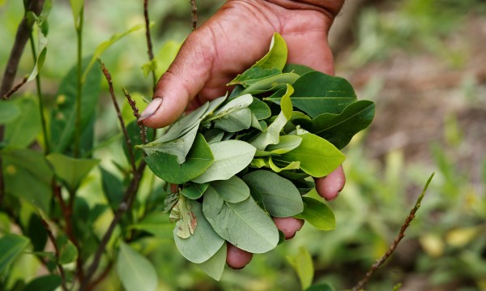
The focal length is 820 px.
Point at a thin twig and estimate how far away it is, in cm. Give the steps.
Location: (119, 116)
Opposite edges: (99, 58), (136, 171)
Span in the image = sqrt((136 - 99)^2 + (171 - 58)^2) = 119 px
Actual span: about 7.8 cm
Depth = focal length * actual span / span in the image = 820 * 7.8 / 119 = 53.7 cm
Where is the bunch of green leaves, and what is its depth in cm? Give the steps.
Location: (255, 157)
Opposite edges: (175, 237), (338, 77)
Span in the image = sqrt((338 - 175)^2 + (237 - 77)^2) = 228 px
Actual span: about 14.5 cm
Depth = focal length * actual span / span in the image = 820 * 14.5 / 228 = 52.1 cm
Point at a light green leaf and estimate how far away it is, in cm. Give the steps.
Location: (241, 224)
Opposite edges: (203, 201), (276, 244)
Span in the image = sqrt((276 - 203)^2 + (244 - 201)^2) = 85 px
Actual span: about 5.3 cm
Depth = focal length * actual span / span in the image = 820 * 5.3 / 85 = 51.1 cm
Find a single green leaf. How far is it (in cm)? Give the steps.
Location: (70, 112)
Opposite edges: (65, 153), (88, 57)
Span in the image = sqrt((88 - 65)^2 + (153 - 57)^2) = 99 px
Actual span: about 7.2 cm
Depth = focal length * actual span / span in the image = 820 * 7.2 / 99 = 59.6 cm
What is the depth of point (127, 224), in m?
0.601
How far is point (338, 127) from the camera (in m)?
0.534
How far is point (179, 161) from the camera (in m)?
0.508
